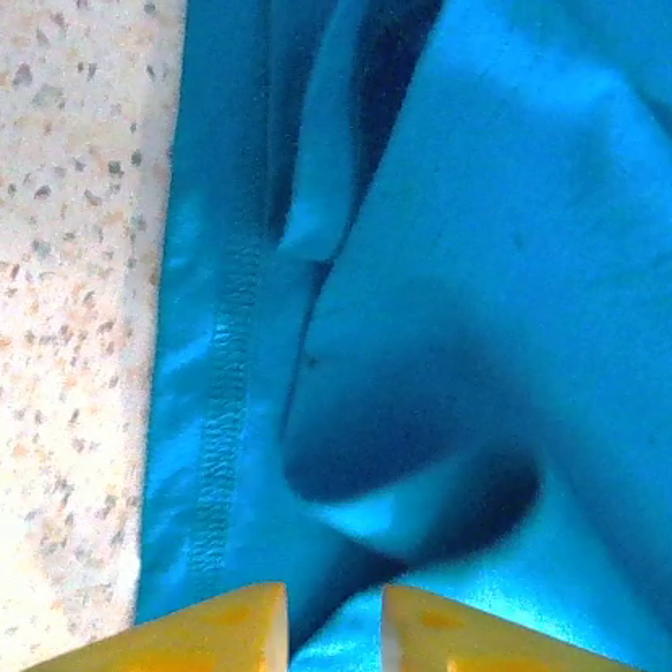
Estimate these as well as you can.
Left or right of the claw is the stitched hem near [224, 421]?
Left
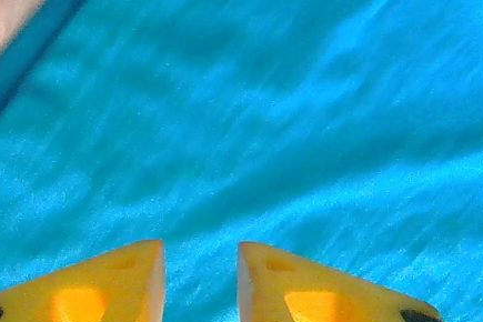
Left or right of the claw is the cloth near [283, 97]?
Right
